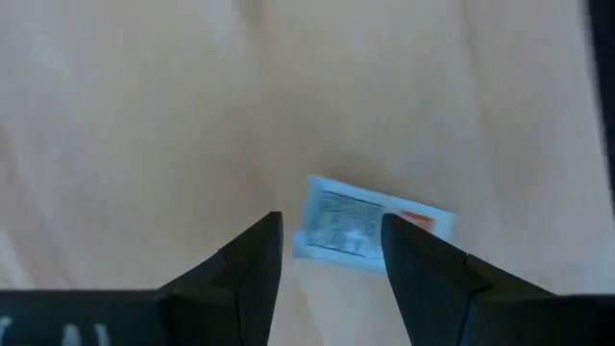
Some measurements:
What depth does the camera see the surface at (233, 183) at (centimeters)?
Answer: Approximately 10.8 centimetres.
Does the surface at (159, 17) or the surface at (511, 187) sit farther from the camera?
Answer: The surface at (511, 187).
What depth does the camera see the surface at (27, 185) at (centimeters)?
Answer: Approximately 10.1 centimetres.
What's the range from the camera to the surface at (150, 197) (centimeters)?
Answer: Approximately 10.6 centimetres.
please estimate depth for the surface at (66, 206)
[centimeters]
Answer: Approximately 10.3 centimetres.
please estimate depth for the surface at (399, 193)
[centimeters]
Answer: Approximately 11.6 centimetres.
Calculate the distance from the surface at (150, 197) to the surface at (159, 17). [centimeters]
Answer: Approximately 5.8 centimetres.
